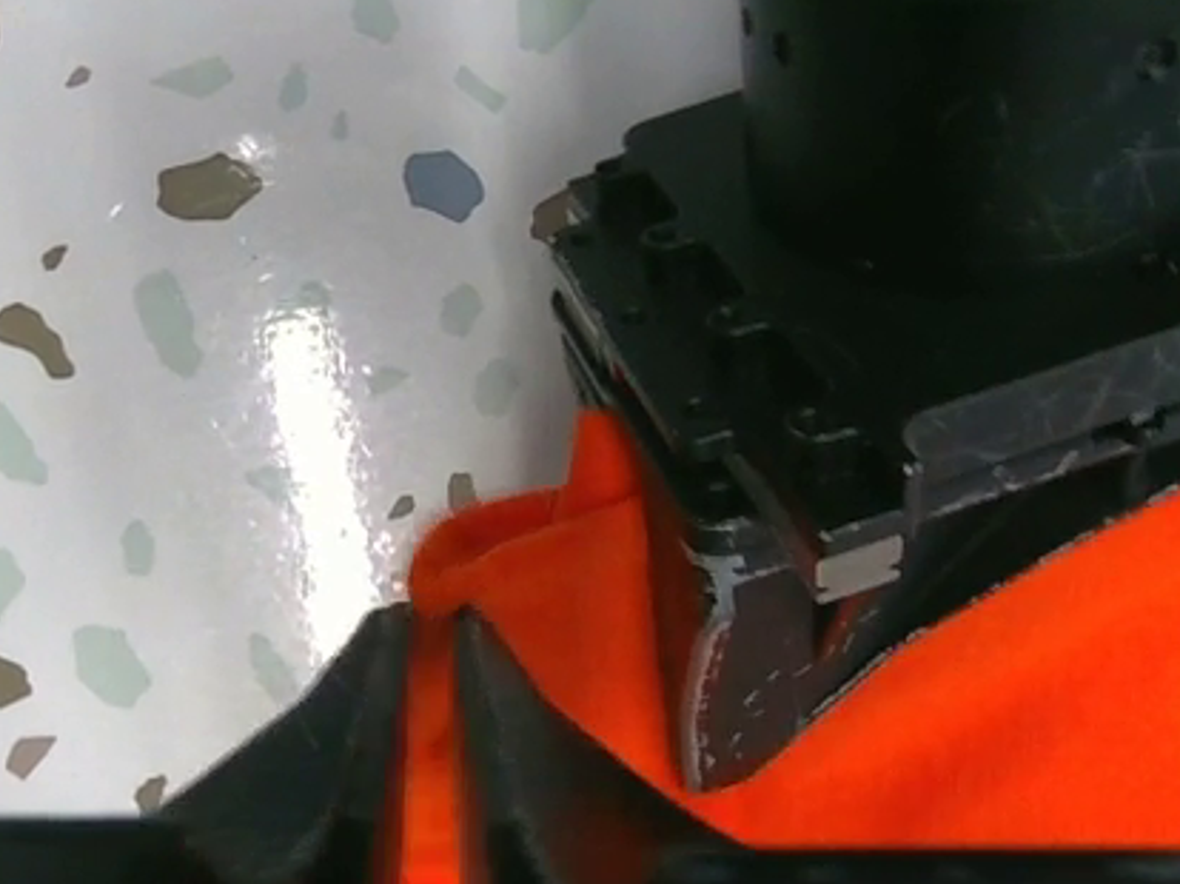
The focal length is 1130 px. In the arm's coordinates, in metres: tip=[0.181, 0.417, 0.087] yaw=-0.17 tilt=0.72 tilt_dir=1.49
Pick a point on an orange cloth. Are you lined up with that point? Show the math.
Orange cloth: at (1127, 697)
Where the gripper would land if lowered vertically: (425, 637)
Error right in the image ≈ 0.120 m
Error up in the image ≈ -0.024 m
Image right, in the arm's axes = (cos(yaw), sin(yaw)) = (cos(-0.17), sin(-0.17)) = (0.986, -0.169)
Image up, in the arm's axes = (-sin(yaw), cos(yaw)) = (0.169, 0.986)
Move = error right · image right + error up · image up = 0.120 · (0.986, -0.169) + (-0.024) · (0.169, 0.986) = (0.114, -0.044) m
Goal = tip + move = (0.181, 0.417) + (0.114, -0.044) = (0.295, 0.373) m
Distance to move = √(0.114² + (-0.044)²) = 0.122 m
Lined up (within 0.02 m)? 0.122 ≥ 0.02, so no
